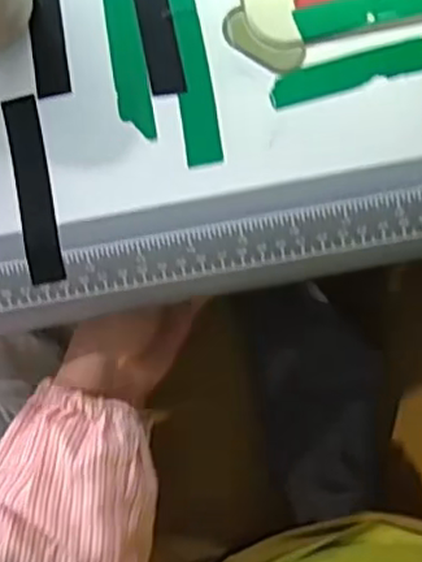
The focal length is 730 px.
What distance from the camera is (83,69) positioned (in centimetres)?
36.8

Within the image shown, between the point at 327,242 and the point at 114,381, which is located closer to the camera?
the point at 327,242

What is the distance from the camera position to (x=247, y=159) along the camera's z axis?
358mm

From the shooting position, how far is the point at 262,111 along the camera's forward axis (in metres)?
0.359

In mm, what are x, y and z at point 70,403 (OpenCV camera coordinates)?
(-78, 69, 403)

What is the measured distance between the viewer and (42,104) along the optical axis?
36.5 cm

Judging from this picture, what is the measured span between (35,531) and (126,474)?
5.5 centimetres

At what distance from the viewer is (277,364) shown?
1.036 m

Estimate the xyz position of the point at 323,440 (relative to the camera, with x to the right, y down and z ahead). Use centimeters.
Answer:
(16.3, 23.0, 105.1)

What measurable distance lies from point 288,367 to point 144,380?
2.038 feet

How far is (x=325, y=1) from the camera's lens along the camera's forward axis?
367 millimetres

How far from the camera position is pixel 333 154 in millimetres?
356

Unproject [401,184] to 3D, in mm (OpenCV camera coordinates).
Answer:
(91, -45, 355)

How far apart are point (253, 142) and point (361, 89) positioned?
0.188 ft

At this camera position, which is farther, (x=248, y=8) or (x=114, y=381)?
(x=114, y=381)

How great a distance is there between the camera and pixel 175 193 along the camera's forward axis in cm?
35.6

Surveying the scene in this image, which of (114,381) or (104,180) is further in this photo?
(114,381)

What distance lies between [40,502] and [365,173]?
0.766 feet

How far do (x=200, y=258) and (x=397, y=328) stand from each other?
26.9 cm

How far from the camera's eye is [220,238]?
0.359 meters

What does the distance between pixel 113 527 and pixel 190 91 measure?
226 mm
